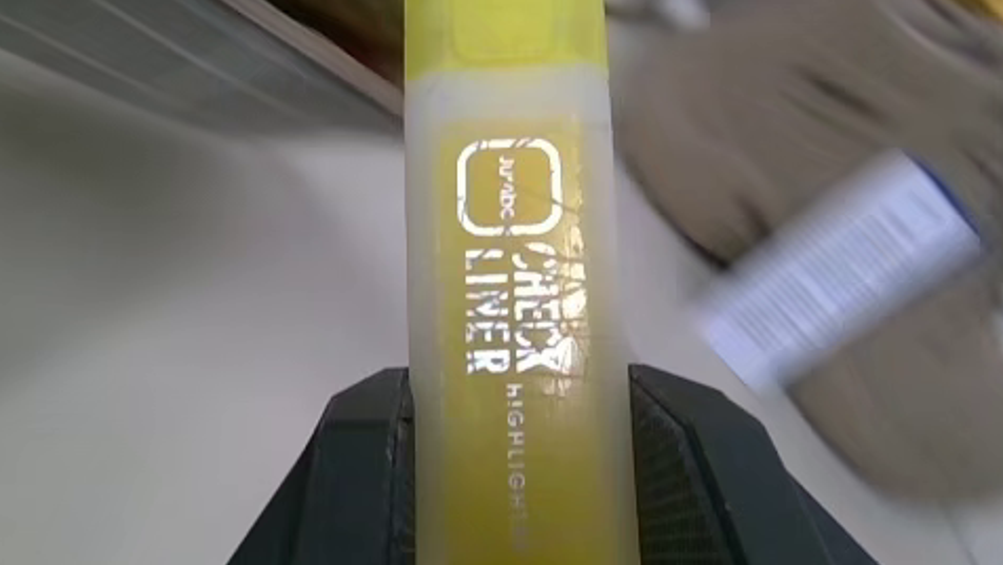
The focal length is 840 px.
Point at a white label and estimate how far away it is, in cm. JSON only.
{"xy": [888, 232], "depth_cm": 33.2}
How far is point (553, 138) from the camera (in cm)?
9.4
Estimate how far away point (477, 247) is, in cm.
9.3
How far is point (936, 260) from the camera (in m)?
0.34
